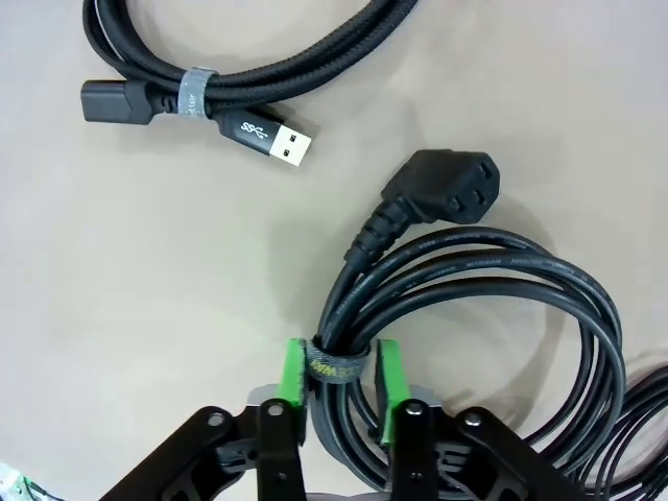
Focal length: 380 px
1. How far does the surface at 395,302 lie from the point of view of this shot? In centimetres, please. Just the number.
13
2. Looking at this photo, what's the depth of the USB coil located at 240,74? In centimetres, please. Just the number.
11
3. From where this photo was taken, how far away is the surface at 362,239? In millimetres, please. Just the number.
125
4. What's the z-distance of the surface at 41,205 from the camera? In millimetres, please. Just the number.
156
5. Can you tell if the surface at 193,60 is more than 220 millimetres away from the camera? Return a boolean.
False
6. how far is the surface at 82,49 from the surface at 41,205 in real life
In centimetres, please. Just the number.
8
